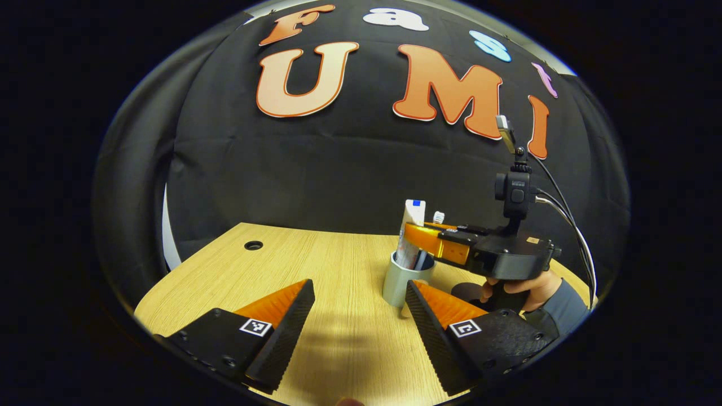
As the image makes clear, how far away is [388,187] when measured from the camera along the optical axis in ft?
1.707

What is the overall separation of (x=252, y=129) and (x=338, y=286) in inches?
21.95

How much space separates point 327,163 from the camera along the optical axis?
49.5 cm

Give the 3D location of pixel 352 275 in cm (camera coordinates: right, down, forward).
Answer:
(-1.7, 17.1, 36.0)

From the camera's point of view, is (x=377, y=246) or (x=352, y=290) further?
(x=377, y=246)

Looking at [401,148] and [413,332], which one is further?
[401,148]

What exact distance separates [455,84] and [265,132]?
61.7cm

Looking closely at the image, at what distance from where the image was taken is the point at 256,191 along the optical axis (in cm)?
52.9

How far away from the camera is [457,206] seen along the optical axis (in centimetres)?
54.1

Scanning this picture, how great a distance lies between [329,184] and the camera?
51.9cm

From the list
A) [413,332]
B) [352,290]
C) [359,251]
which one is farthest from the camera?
[359,251]

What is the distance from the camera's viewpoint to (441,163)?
487mm

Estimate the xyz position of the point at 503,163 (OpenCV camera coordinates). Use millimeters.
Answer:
(508, -170, 477)

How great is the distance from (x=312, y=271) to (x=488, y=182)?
61.9 centimetres

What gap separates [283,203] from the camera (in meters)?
0.545

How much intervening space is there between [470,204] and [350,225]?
16.35 inches

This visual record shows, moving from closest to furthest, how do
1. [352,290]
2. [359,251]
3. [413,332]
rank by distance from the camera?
[413,332] < [352,290] < [359,251]

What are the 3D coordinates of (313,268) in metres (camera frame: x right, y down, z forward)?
(-0.105, 0.161, 0.371)

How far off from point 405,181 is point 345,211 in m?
0.209

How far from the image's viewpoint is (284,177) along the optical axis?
51.2cm

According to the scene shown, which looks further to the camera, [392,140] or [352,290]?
[392,140]

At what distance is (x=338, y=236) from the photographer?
54.3 centimetres

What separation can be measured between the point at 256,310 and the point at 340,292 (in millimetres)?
249
